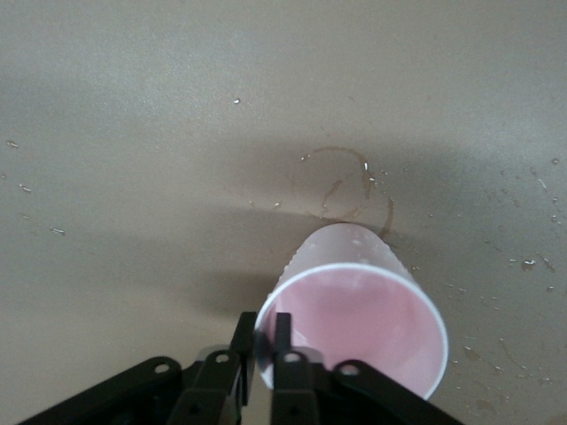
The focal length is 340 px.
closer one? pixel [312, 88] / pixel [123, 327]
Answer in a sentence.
Pixel [312, 88] sits closer.

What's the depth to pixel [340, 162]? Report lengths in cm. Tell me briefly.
20.3 cm.

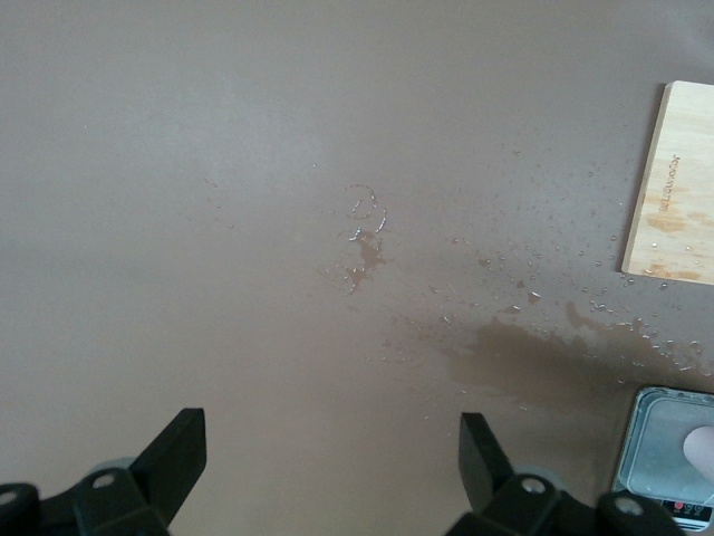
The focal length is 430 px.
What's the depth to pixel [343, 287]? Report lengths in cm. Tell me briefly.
58.4 cm.

